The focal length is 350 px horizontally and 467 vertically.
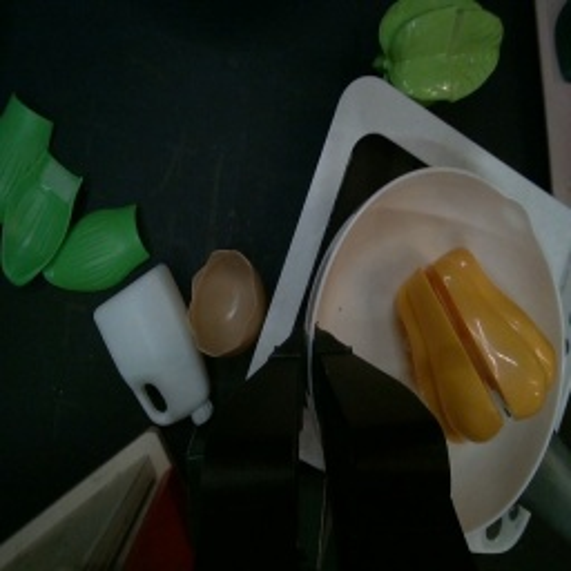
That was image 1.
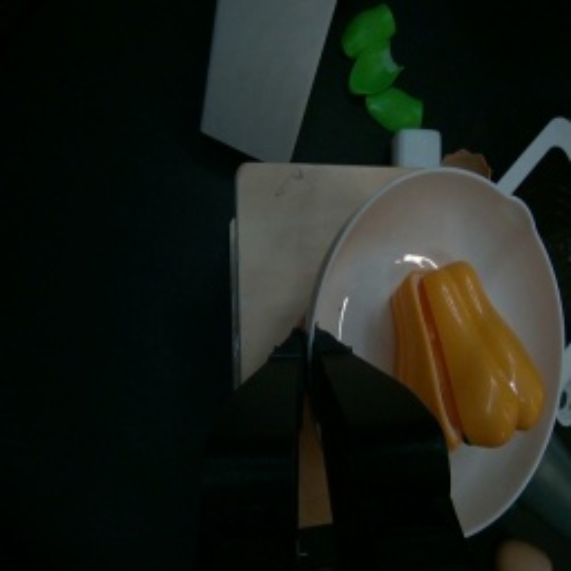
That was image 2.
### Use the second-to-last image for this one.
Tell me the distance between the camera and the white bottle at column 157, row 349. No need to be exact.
0.17 meters.

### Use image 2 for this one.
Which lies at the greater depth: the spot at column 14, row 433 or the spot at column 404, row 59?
The spot at column 404, row 59.

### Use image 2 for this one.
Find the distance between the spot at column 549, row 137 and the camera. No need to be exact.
0.32 meters.

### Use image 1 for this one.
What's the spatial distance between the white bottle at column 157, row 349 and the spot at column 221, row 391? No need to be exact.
0.04 meters.

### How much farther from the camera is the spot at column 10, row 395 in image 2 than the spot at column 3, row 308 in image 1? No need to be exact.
0.08 meters.

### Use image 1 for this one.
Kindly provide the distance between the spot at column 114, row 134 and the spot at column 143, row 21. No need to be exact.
0.05 meters.

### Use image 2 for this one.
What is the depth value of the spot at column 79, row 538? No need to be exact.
0.26 meters.

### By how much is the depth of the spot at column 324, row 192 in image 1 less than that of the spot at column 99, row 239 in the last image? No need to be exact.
0.13 meters.

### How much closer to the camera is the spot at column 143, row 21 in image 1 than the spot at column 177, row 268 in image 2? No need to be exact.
0.11 meters.

